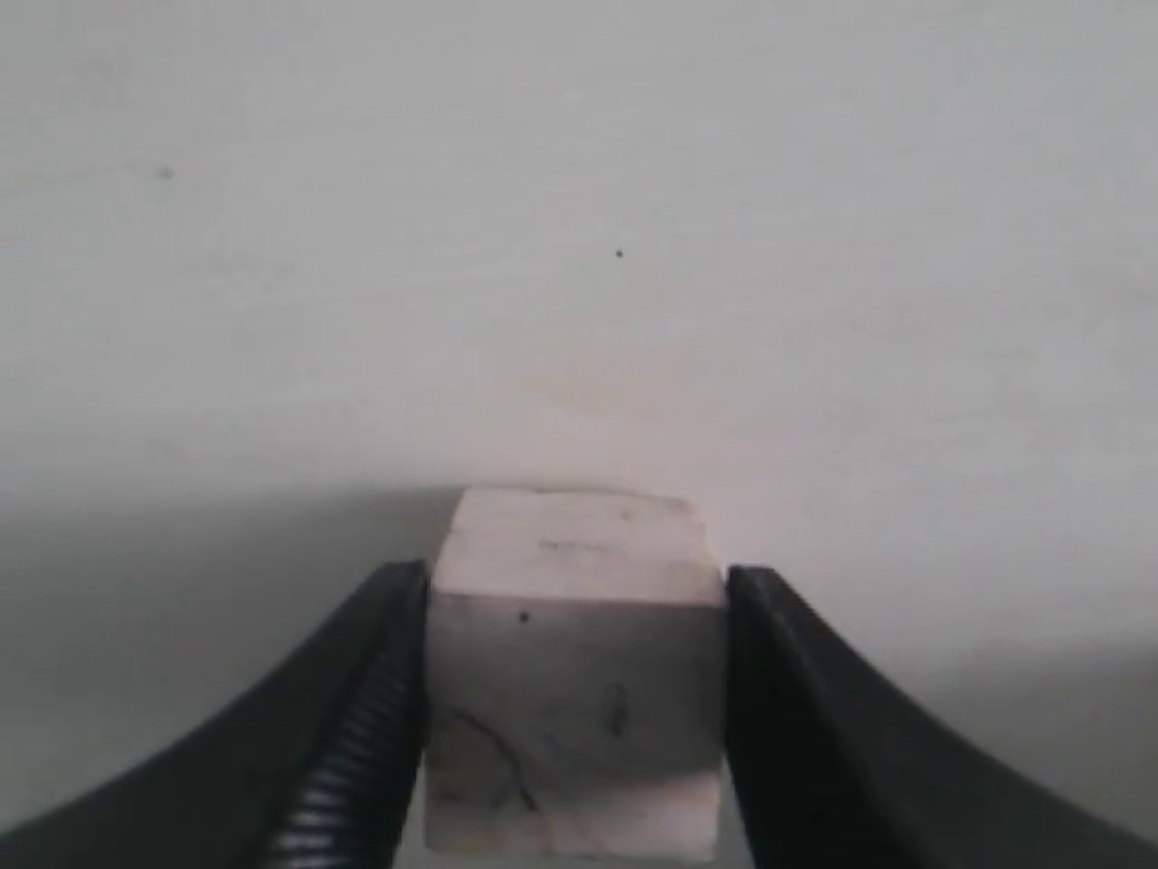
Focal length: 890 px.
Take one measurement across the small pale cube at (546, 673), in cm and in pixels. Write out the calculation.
Real size ≈ 3.7 cm
Opposite edges: (428, 671), (723, 676)
Apparent size = √((723 − 428)² + (676 − 671)²) = 295 px
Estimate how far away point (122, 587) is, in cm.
17.2
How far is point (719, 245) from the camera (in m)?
0.147
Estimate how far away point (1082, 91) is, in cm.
13.7
